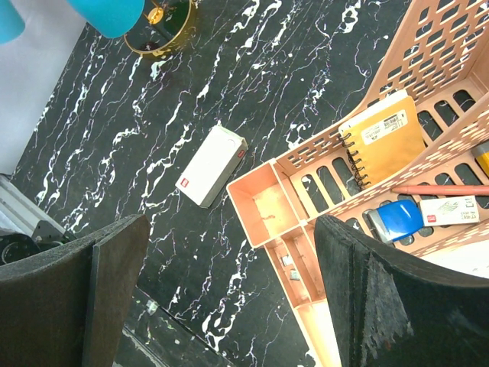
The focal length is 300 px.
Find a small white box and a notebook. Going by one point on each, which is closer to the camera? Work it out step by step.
Small white box: pixel (219, 154), depth ≈ 44.0 cm
Notebook: pixel (383, 138), depth ≈ 33.4 cm
Comparison: 33.4 < 44.0
Answer: notebook
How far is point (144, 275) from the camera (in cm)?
49.4
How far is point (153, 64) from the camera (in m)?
0.570
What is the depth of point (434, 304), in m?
0.060
